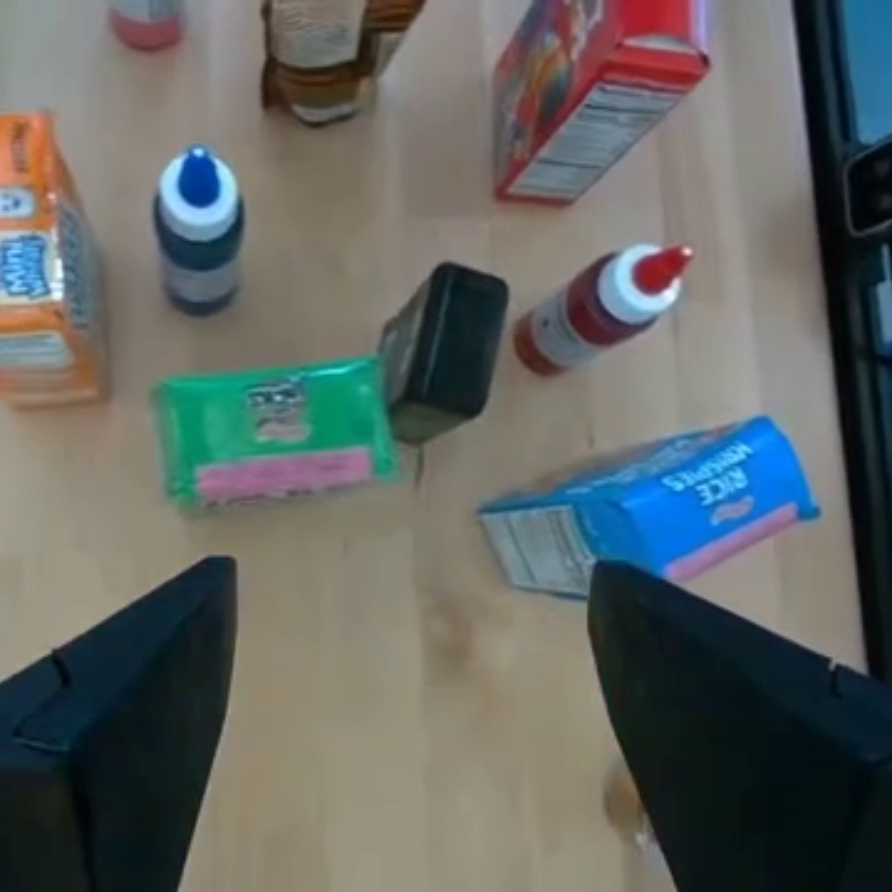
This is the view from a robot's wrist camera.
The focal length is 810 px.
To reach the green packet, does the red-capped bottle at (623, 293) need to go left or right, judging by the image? left
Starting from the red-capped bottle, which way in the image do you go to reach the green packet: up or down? down
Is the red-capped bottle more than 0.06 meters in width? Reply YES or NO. NO
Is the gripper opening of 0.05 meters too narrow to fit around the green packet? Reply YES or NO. NO
